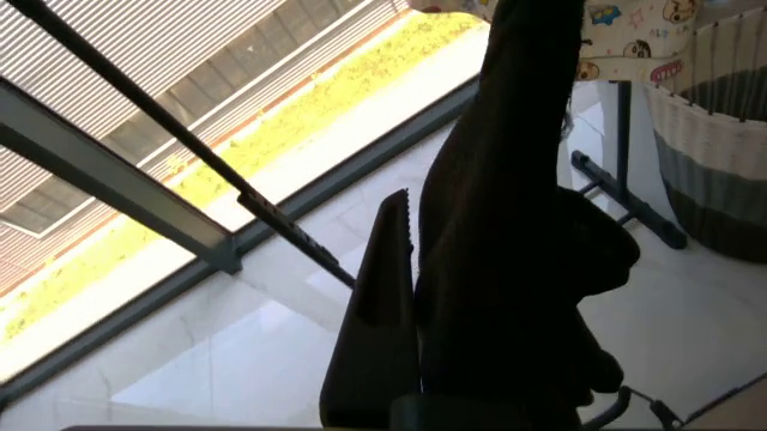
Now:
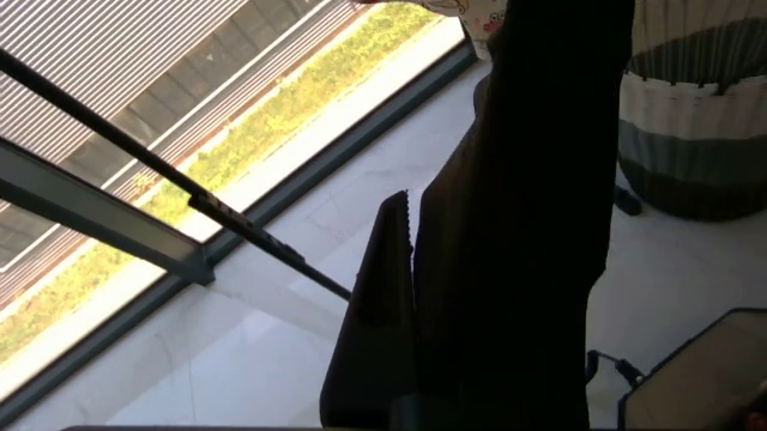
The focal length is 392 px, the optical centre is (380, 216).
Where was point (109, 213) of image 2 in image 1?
[144, 192]
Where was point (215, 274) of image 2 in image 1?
[242, 264]
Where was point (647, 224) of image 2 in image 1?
[692, 260]
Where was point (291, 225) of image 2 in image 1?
[322, 224]
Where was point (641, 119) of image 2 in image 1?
[701, 152]
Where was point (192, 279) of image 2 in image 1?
[220, 267]
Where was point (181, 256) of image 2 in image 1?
[211, 243]
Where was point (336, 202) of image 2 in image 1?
[365, 203]
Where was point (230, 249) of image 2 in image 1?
[260, 241]
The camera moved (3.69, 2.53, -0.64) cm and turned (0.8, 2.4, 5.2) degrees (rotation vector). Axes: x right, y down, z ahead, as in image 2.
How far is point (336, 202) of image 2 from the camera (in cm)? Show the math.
Match in image 1: (365, 203)
Lens distortion: small
Corrected for the turn = (365, 203) rotated by (-0.8, -2.4, -5.2) degrees = (348, 211)
Shift in x = 348 - 336 = 12 px
Pixels from centre = 348 - 380 = -32 px
Depth = (focal length * move right - pixels from centre * move ahead) / shift = (392 * 3.69 - (-32) * (-0.64)) / 12 = (1446.48 - 20.48) / 12 = 1426 / 12 = 118.8 cm
